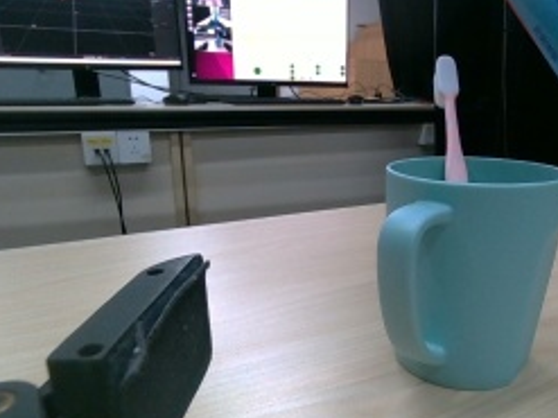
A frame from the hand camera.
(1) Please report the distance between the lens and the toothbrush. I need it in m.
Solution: 0.284
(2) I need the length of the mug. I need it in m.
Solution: 0.124
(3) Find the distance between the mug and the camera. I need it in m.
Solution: 0.200
